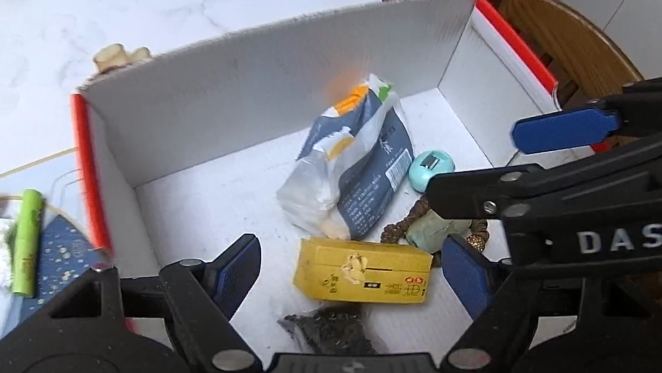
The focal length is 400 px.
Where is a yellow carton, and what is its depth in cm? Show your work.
Location: (365, 271)
Endpoints: (296, 267), (429, 279)
Size in the image = √((429 - 296)² + (279 - 267)²) = 134 px
True size ≈ 7.7 cm
Distance from the camera = focal length × true size / size in the image = 400 × 7.7 / 134 = 23.0 cm
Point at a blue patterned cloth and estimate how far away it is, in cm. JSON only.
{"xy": [61, 255], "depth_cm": 22.0}
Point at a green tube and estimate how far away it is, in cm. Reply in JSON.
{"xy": [27, 244], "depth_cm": 20.5}
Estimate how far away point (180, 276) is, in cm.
9.0
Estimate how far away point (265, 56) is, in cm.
23.5
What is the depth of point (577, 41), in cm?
43.0
